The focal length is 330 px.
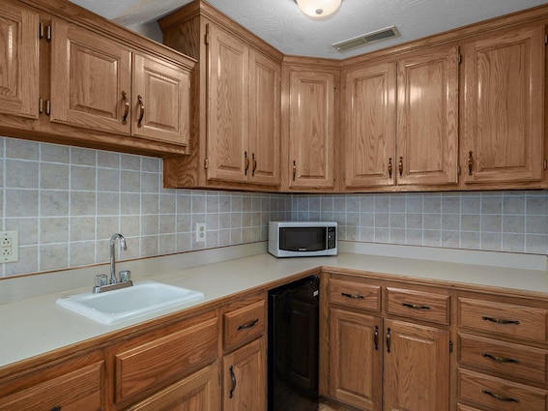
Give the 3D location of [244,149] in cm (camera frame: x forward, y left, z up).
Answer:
(196, 18, 33)

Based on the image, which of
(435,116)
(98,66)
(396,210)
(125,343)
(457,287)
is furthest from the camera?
(396,210)

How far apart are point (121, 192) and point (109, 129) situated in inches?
16.7

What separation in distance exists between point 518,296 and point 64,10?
2233mm

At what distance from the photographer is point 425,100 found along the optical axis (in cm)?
202

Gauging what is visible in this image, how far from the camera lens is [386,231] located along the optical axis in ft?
8.23

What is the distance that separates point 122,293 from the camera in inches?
60.2

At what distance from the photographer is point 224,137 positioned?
1.83 metres

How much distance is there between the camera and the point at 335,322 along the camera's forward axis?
6.72ft

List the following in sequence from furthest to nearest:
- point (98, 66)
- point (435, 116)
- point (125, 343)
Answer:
point (435, 116) > point (98, 66) > point (125, 343)

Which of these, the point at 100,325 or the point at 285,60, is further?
the point at 285,60

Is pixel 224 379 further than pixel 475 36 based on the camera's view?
No

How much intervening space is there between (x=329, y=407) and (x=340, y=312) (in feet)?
2.03

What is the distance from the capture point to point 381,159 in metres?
2.17

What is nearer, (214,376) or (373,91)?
(214,376)

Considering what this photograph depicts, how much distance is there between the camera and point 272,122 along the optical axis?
2.19m

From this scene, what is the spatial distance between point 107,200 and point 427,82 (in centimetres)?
193

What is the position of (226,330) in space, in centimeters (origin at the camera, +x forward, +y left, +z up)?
(143, 20, -53)

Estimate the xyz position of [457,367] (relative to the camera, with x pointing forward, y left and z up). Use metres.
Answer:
(1.69, -0.94, -0.83)

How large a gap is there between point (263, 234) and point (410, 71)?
1.53 meters

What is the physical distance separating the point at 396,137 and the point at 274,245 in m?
1.12

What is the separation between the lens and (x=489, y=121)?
1830mm

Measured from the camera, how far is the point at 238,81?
6.30 ft
